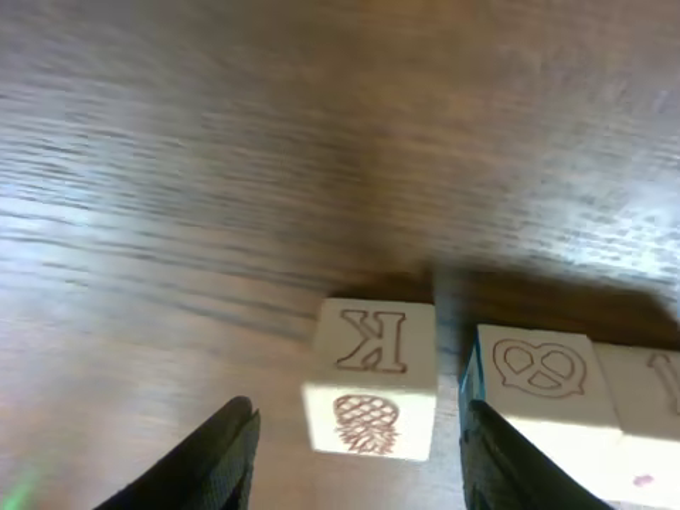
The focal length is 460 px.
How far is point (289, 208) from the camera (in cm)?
11.2
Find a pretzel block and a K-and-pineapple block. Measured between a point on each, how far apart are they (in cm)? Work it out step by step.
Pretzel block: at (546, 381), depth ≈ 11.1 cm
K-and-pineapple block: at (371, 376), depth ≈ 10.7 cm
Offset across the image ≈ 4.2 cm
Depth offset = 11.1 - 10.7 = 0.4 cm
Distance = √(offset across the image² + depth offset²) = √(4.2² + 0.4²) = 4.2 cm
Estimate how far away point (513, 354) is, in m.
0.117
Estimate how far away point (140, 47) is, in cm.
9.2
